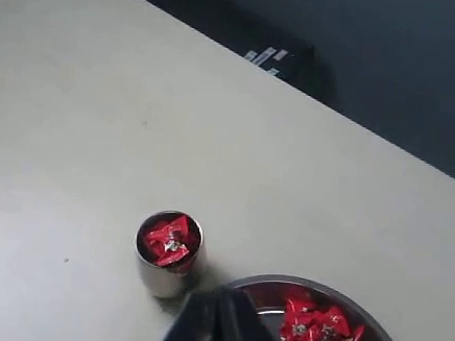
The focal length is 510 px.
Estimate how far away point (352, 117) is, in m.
1.190
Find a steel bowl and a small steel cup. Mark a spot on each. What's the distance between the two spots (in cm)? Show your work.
Steel bowl: pixel (265, 289), depth: about 52.6 cm
Small steel cup: pixel (170, 281), depth: about 49.6 cm
Gap across the image: about 9.5 cm
Depth gap = 52.6 - 49.6 = 3.0 cm
Distance = sqrt(gap across the image^2 + depth gap^2) = sqrt(9.5^2 + 3.0^2) = 10.0 cm
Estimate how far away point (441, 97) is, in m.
0.967
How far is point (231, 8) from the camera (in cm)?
121.3
